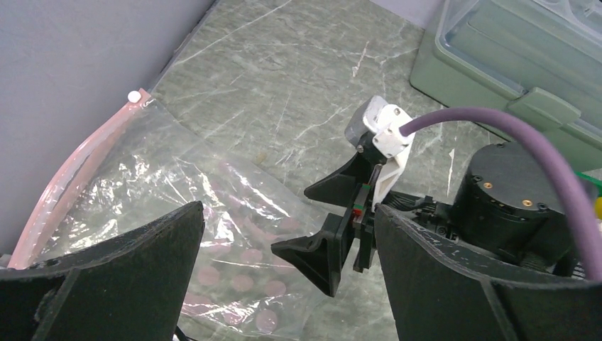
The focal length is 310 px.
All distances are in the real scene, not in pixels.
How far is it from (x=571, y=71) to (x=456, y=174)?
0.223 metres

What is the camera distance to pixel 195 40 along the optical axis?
51.0cm

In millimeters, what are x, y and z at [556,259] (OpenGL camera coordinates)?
(162, -55, -191)

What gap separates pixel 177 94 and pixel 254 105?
118 millimetres

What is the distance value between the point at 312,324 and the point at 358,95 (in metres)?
0.383

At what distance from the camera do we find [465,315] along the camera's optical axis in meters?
0.067

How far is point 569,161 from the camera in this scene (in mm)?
586

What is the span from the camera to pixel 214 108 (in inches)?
18.66

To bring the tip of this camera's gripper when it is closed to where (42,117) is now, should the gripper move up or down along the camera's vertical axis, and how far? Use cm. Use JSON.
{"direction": "up", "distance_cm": 7.5}

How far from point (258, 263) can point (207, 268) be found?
64 millimetres

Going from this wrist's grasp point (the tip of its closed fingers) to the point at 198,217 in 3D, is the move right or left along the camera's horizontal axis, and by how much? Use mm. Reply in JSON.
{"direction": "left", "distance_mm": 42}

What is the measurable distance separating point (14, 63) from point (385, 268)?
1.128 feet

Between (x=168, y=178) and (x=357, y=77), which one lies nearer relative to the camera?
(x=168, y=178)

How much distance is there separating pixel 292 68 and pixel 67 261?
1.669 ft

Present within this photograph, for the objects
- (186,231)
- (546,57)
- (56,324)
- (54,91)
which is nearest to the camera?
(56,324)

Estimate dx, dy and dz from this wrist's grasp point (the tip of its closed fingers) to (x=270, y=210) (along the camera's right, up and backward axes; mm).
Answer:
(-36, -37, -289)

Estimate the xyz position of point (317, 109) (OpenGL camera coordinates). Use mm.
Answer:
(30, 108, -523)

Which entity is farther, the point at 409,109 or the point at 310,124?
the point at 409,109

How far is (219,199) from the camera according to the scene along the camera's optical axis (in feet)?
1.394

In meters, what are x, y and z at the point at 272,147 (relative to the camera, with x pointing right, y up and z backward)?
(-0.042, 0.039, -0.475)

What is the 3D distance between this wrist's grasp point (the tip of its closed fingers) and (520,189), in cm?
14.1

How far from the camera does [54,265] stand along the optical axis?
0.075 m

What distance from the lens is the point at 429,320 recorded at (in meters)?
0.086

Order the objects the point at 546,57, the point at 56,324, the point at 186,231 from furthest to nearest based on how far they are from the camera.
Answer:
the point at 546,57, the point at 186,231, the point at 56,324

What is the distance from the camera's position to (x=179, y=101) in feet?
1.522

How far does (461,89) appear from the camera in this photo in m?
0.544

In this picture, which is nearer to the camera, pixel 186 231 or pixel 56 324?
pixel 56 324
